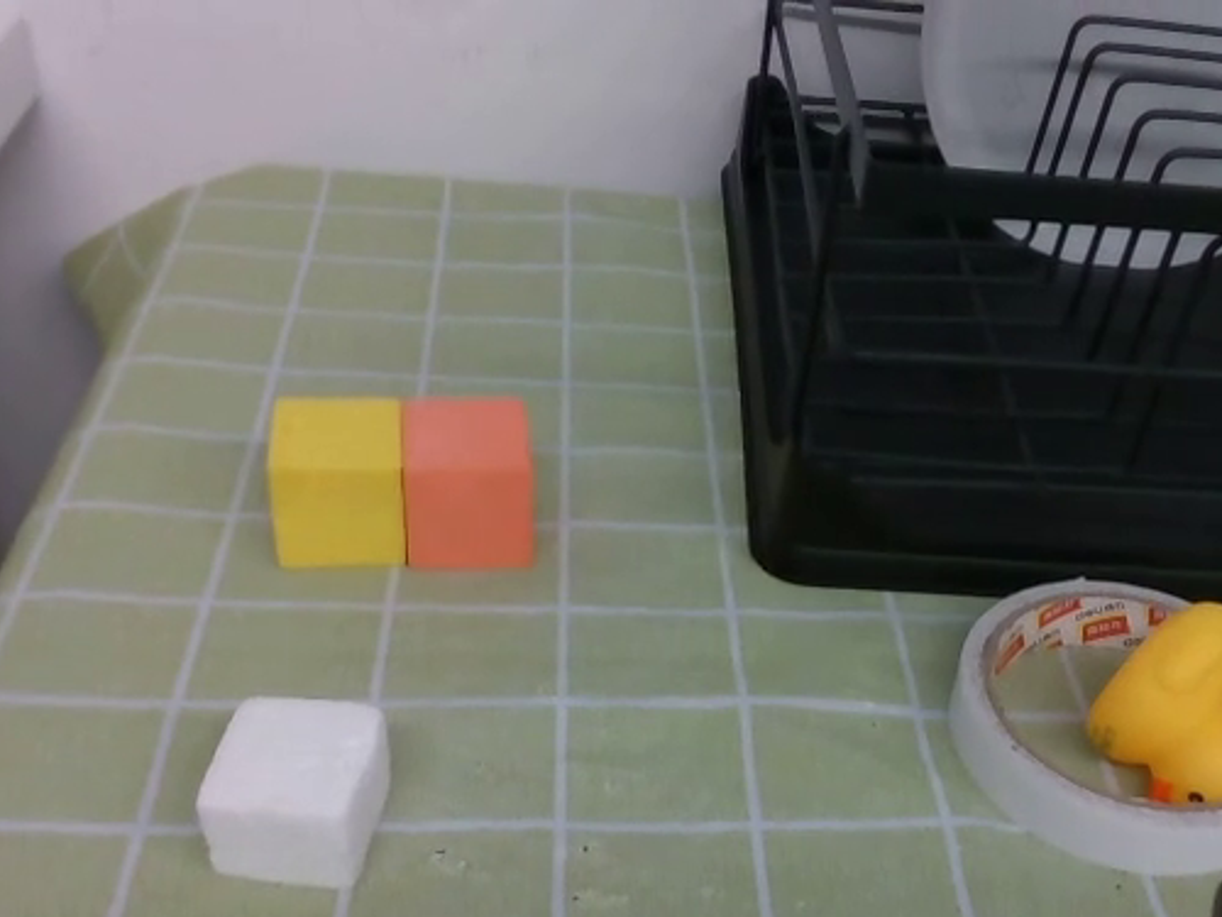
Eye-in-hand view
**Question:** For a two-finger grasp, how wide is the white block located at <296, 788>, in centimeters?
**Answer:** 4.4cm

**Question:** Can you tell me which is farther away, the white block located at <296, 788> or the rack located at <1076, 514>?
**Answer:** The rack

